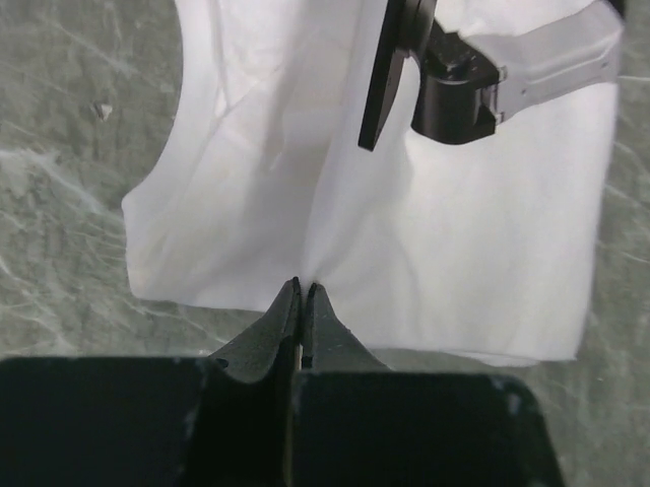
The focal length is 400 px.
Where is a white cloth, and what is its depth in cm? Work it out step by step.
Pixel: (450, 249)
Opposite edges: (173, 129), (597, 221)
Size in the image = √((597 − 173)² + (221 − 129)²) = 434 px
Physical size ≈ 26.4 cm
Distance from the camera = focal length × physical size ÷ size in the image = 400 × 26.4 ÷ 434 = 24.3 cm
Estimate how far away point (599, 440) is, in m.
0.27
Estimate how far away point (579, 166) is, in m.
0.24
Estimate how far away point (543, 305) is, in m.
0.25
